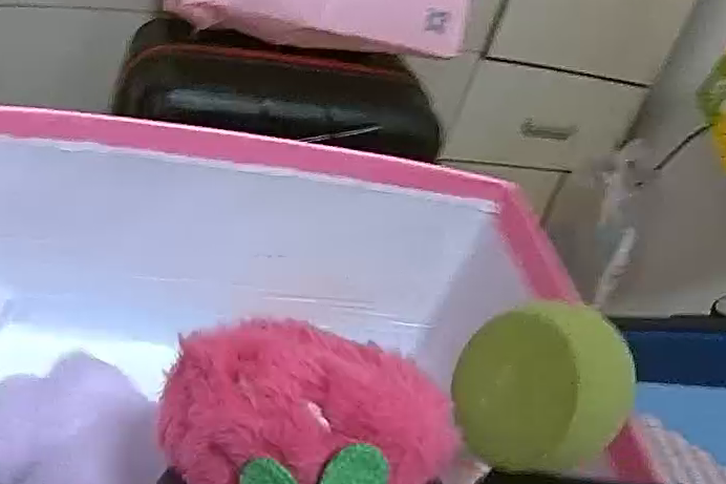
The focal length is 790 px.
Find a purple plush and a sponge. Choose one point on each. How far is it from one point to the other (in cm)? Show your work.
Purple plush: at (69, 438), depth ≈ 22.7 cm
Sponge: at (547, 380), depth ≈ 16.1 cm
Gap across the image ≈ 12.3 cm
Depth gap = 22.7 − 16.1 = 6.6 cm
Straight-line distance = √(gap across the image² + depth gap²) = √(12.3² + 6.6²) = 14.0 cm
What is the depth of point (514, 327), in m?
0.17
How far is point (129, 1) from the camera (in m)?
0.88
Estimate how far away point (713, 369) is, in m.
0.18
